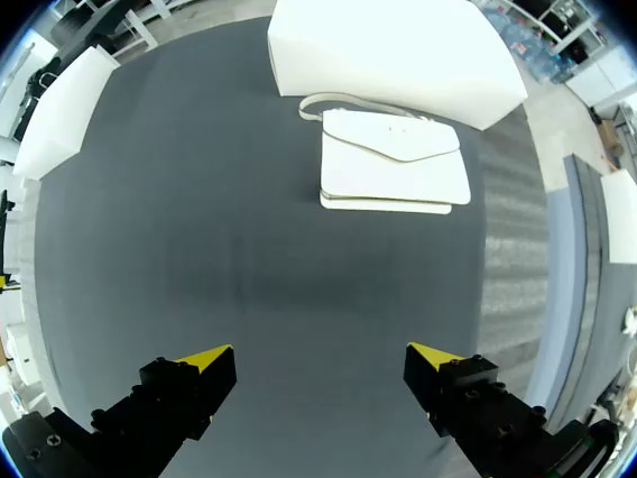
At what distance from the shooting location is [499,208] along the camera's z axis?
329 mm

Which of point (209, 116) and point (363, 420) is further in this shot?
point (209, 116)

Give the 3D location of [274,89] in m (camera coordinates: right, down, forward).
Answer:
(-0.075, -0.259, 0.345)

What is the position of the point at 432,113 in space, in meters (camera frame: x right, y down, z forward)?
(0.199, -0.225, 0.344)

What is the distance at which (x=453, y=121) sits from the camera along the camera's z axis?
343mm

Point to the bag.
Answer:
(393,162)

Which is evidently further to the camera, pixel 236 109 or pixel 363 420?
pixel 236 109

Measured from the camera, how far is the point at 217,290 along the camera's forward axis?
31.7 cm

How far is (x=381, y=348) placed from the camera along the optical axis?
30.9cm

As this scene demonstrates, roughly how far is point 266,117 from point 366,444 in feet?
1.90

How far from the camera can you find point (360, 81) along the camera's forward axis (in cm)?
30.2

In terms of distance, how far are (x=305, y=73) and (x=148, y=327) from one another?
0.48m

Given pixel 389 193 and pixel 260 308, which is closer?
pixel 389 193

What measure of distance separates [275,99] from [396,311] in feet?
1.26

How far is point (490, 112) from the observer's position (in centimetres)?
29.1

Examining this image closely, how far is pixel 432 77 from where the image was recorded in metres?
0.26

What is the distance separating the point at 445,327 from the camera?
1.022ft

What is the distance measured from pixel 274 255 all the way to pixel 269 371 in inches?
6.84
